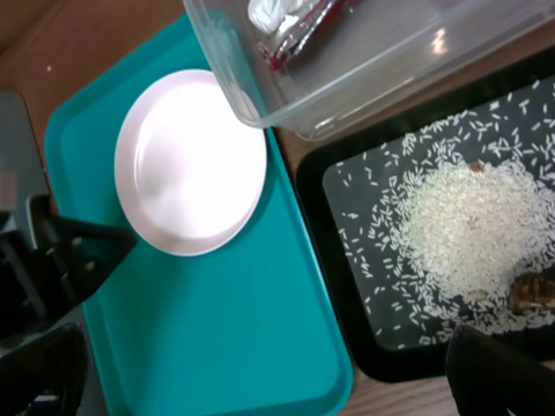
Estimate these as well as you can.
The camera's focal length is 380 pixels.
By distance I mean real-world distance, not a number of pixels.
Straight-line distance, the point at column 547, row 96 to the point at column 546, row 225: 0.09 meters.
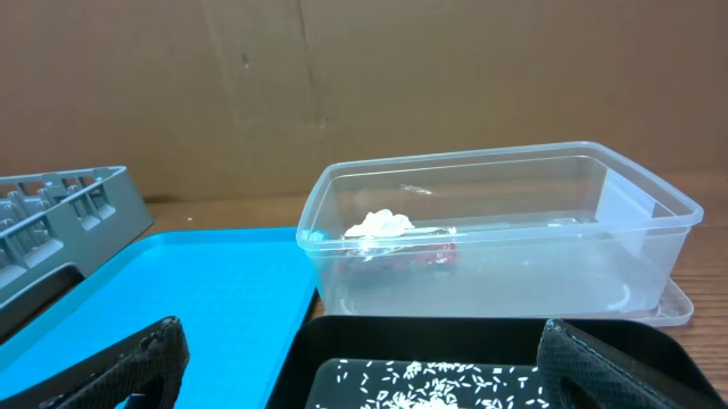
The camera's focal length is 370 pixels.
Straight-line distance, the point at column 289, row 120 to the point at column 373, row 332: 0.41 meters.
